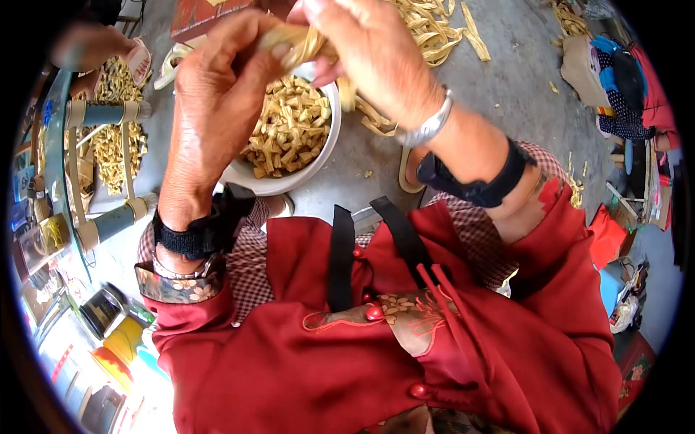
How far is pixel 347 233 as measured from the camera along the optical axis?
0.305m

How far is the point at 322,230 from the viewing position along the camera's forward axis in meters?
0.309

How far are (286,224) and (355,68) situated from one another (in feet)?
0.805

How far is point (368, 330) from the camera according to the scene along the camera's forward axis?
0.157 metres

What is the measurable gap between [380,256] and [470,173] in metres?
0.157

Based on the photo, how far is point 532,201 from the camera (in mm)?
133

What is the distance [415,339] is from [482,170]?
0.125 m

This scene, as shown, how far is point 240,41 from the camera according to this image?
0.087 metres

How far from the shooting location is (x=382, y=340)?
161 millimetres

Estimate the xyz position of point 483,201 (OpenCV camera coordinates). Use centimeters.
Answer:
(10.8, -1.2, 15.7)

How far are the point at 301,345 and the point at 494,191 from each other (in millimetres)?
214

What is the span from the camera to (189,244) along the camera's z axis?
0.133 meters

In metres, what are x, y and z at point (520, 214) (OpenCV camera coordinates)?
(0.140, -0.001, 0.144)

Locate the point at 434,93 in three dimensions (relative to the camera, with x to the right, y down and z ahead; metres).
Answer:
(0.053, -0.076, 0.117)

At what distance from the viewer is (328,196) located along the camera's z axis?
0.619 meters

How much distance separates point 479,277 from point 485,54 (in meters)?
0.681

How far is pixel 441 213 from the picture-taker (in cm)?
27.7
